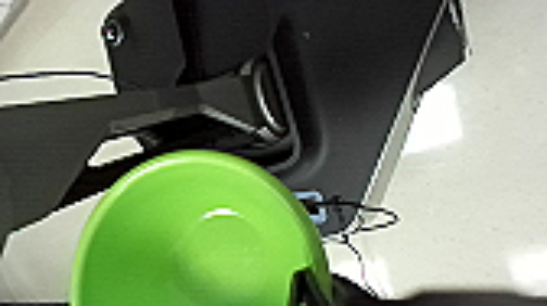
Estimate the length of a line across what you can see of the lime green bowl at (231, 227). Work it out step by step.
Actual size ≈ 12.6 cm
Endpoints: (86, 227), (314, 227)
Apparent size = 314 − 86 = 228 px
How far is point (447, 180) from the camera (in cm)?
67.8
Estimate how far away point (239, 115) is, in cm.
37.2
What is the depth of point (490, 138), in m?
0.625
